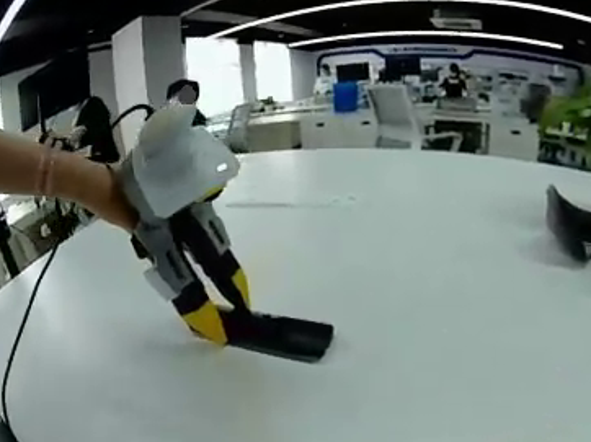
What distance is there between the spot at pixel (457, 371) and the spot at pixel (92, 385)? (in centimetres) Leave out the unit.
34.3
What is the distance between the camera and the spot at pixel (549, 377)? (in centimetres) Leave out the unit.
19.4
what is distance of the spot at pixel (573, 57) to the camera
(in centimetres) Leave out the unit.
368.2
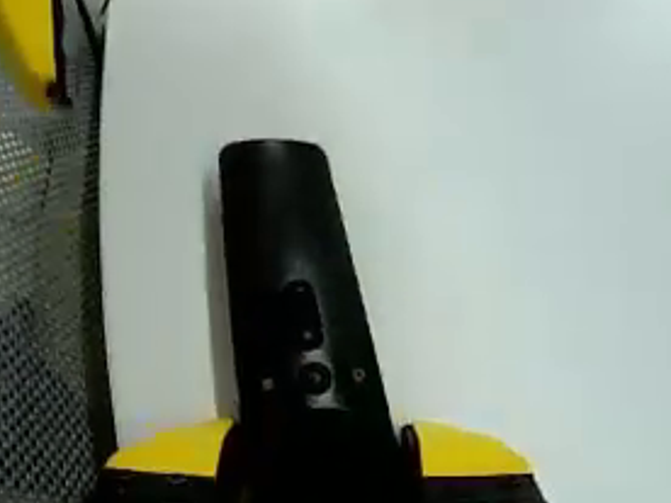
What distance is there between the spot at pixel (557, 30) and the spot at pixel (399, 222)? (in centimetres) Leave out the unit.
17.3
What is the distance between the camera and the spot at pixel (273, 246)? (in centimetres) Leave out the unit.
13.6
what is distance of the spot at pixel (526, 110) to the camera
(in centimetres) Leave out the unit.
21.0
